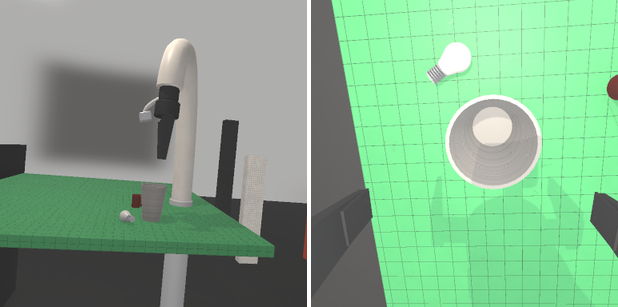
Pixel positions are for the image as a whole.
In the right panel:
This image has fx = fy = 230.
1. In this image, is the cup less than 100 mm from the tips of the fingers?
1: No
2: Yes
1
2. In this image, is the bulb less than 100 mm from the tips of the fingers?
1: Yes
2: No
2
